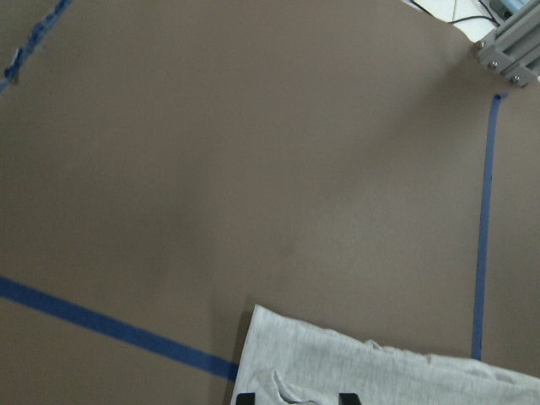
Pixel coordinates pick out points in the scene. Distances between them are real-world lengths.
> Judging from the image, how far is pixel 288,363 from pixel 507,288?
Roughly 0.228 metres
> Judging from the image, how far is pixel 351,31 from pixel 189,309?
Roughly 0.332 metres
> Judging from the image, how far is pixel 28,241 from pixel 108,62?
Roughly 0.155 metres
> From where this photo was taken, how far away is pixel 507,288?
Roughly 0.361 metres
